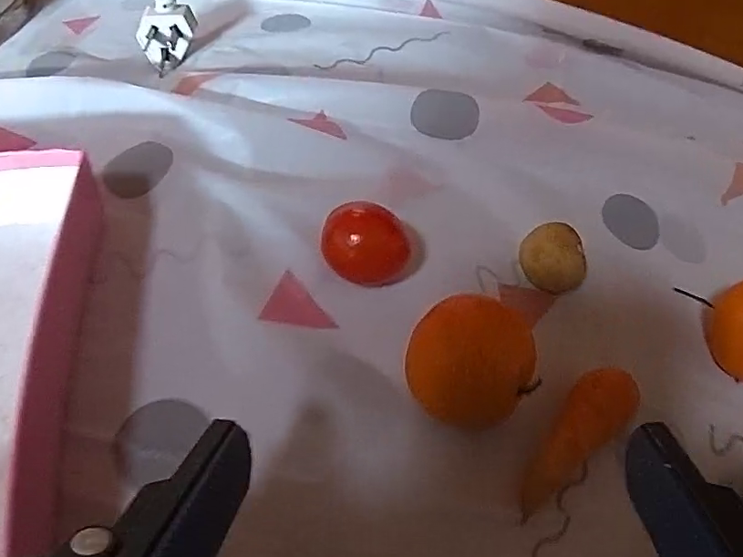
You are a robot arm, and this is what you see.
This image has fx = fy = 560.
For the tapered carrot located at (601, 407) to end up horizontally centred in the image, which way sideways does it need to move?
Left.
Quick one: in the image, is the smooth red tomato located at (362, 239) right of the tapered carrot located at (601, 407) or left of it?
Left.
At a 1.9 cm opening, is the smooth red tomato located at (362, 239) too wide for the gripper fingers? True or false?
True.
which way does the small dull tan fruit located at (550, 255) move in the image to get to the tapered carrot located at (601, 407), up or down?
Down.
